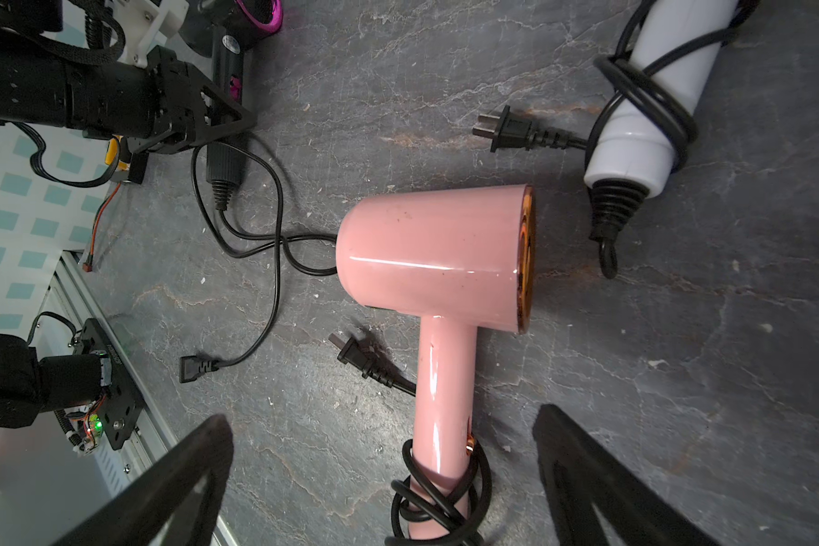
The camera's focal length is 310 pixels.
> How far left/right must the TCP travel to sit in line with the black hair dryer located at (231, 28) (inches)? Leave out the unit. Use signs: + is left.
+7
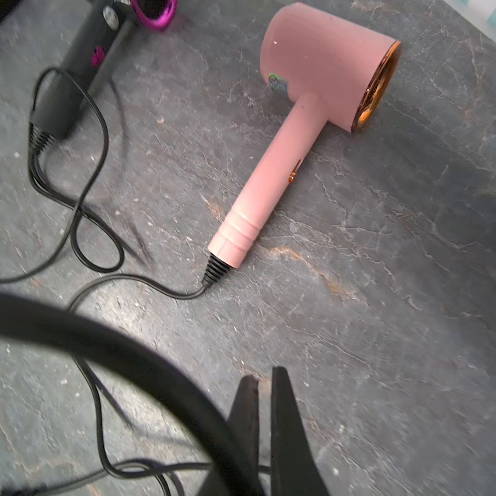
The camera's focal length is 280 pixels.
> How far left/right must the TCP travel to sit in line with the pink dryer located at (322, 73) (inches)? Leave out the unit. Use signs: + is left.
-2
